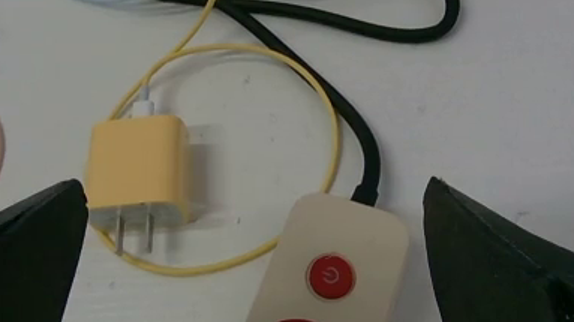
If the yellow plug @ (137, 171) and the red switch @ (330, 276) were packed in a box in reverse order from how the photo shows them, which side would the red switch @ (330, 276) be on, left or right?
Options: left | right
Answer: left
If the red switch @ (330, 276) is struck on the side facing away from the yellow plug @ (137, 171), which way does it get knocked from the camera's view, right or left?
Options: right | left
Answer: left
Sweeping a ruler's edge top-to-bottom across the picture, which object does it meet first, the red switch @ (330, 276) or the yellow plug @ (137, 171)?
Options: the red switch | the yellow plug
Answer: the yellow plug
